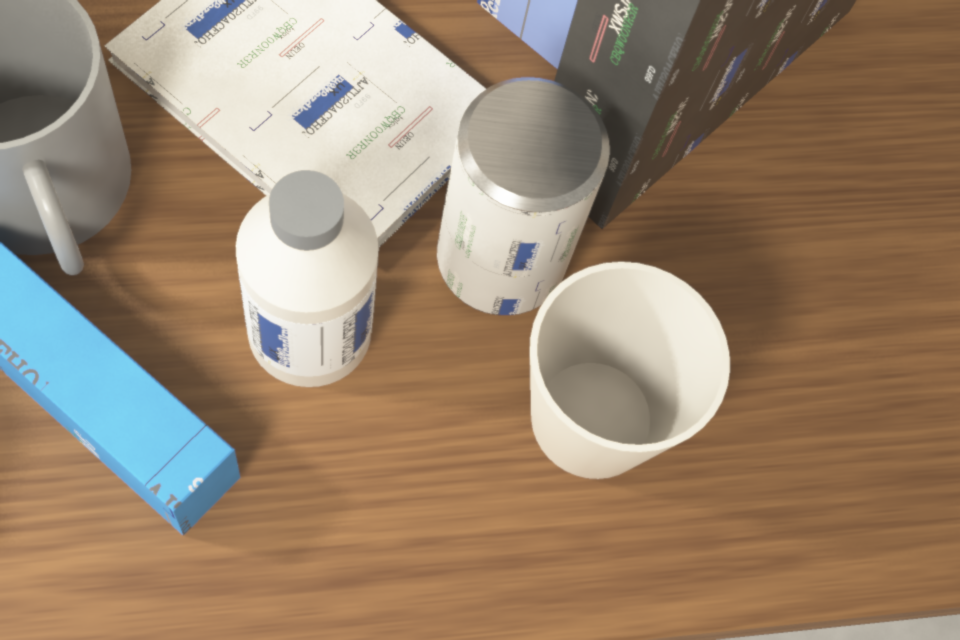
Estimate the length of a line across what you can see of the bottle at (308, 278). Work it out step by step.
True size ≈ 5.7 cm
Edge pixels: (240, 278), (375, 278)
Apparent size = 375 - 240 = 135 px
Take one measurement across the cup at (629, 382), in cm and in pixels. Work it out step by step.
True size ≈ 9.0 cm
Edge pixels: (627, 262), (632, 467)
Apparent size = √((632 - 627)² + (467 - 262)²) = 205 px
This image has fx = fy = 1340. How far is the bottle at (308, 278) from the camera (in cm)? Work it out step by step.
Depth = focal length × true size / apparent size = 1340 × 5.7 / 135 = 56.6 cm
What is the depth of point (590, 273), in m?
0.59
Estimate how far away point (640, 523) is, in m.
0.64
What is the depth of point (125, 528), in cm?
61.4
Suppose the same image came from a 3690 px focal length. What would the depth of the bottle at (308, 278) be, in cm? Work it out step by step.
Depth = focal length × true size / apparent size = 3690 × 5.7 / 135 = 155.8 cm
